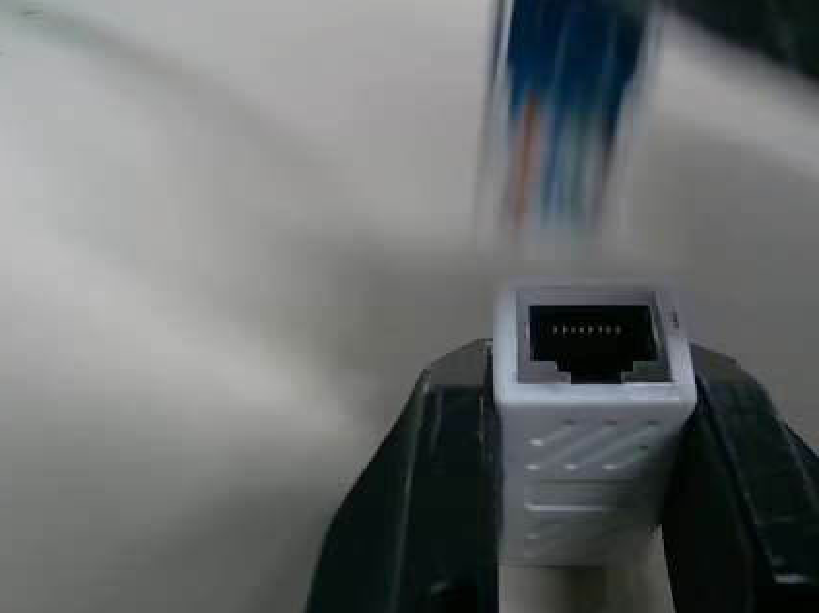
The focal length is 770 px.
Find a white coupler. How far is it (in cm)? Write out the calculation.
Pixel: (590, 441)
Opposite edges: (501, 425), (684, 425)
Apparent span = 684 - 501 = 183 px
Actual span ≈ 1.9 cm
Depth = focal length · actual span / apparent span = 770 · 1.9 / 183 = 8.0 cm
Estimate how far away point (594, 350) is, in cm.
8.5
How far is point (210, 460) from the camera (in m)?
0.10
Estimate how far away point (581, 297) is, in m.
0.09
